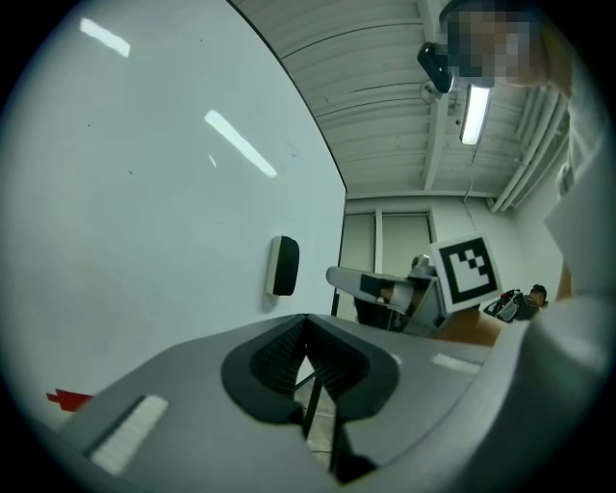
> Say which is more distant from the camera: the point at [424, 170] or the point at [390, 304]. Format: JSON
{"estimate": "point at [424, 170]"}
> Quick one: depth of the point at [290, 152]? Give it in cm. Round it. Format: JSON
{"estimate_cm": 29}
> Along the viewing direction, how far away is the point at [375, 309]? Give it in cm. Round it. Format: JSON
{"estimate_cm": 14}
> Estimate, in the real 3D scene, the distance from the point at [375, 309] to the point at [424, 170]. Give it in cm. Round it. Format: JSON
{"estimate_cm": 188}
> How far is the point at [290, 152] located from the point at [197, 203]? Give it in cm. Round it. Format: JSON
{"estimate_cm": 23}
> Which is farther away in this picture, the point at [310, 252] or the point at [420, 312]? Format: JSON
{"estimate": "point at [310, 252]"}
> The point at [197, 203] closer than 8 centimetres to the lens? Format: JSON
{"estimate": false}
